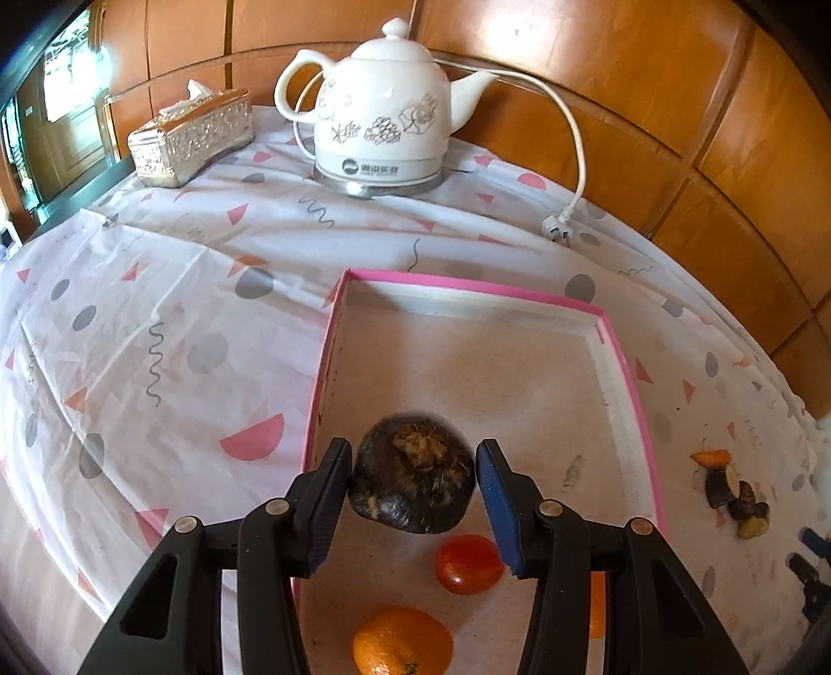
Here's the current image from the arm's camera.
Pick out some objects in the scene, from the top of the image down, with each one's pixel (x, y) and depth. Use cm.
1. white ceramic electric kettle: [385, 115]; 22.5 cm
2. white box with pink rim: [548, 378]; 19.8 cm
3. dark vegetable piece: [412, 473]; 9.8 cm
4. red cherry tomato: [466, 564]; 11.2 cm

